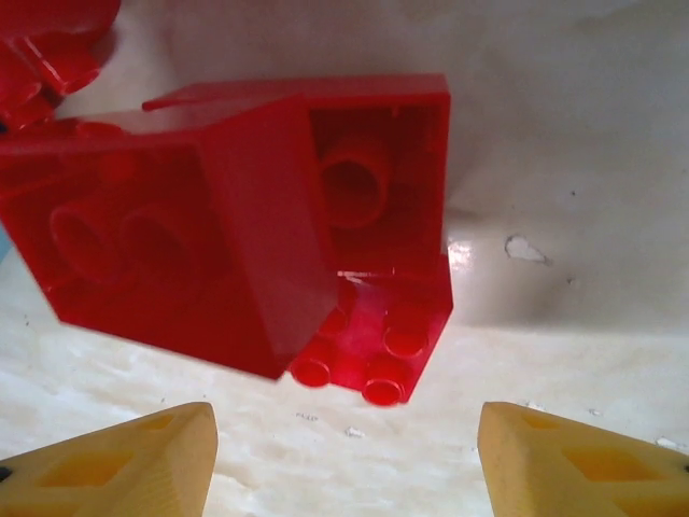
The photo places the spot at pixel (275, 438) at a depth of 146 millimeters.
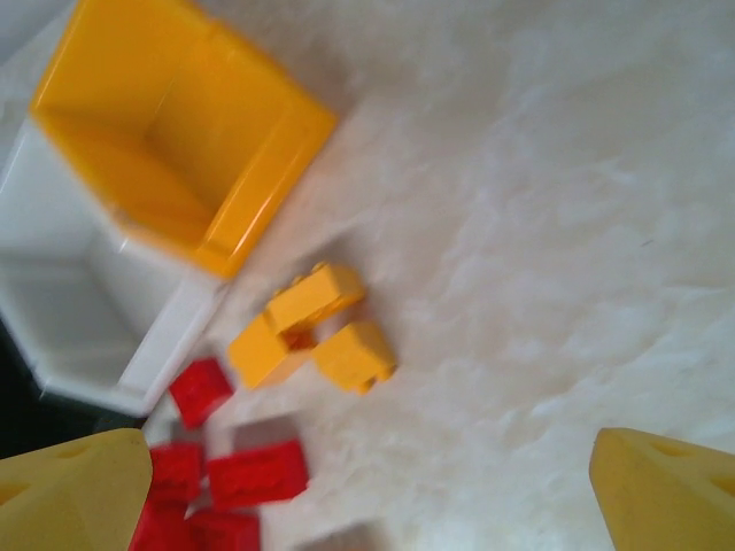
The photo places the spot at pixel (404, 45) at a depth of 265 millimeters.
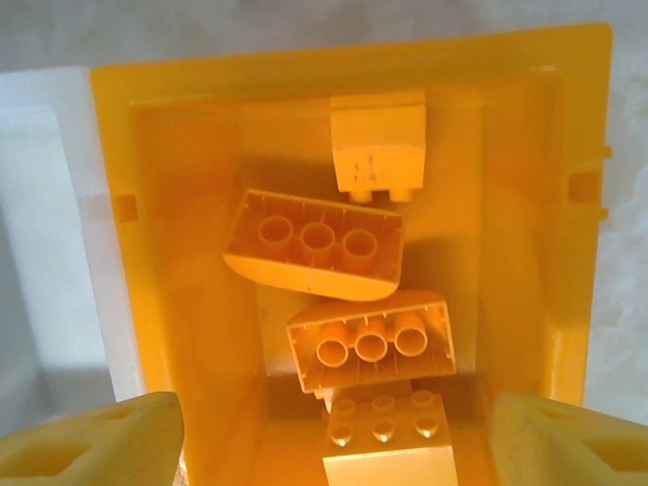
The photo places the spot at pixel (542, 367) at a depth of 111 millimeters.
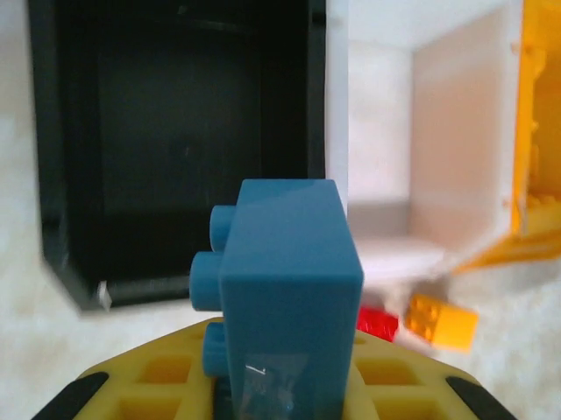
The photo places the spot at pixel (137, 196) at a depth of 211 millimeters.
